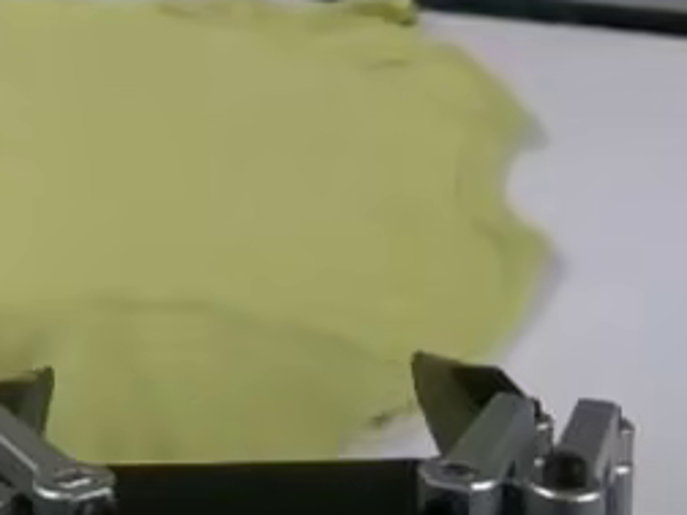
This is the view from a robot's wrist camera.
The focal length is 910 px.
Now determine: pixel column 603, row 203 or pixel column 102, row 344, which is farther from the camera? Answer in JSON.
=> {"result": "pixel column 603, row 203"}
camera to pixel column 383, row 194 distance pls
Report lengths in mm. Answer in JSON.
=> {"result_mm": 429}
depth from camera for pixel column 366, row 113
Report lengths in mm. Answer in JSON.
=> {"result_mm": 507}
